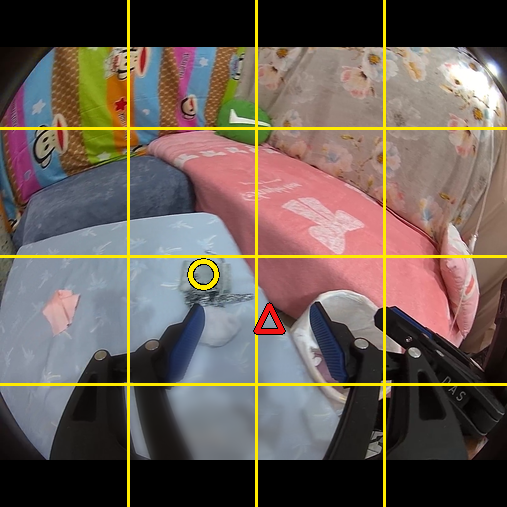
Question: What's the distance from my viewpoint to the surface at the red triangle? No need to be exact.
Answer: That's 33 cm.

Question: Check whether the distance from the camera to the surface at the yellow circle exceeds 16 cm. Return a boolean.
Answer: True

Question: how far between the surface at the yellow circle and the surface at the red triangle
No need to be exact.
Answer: Looks like 15 cm.

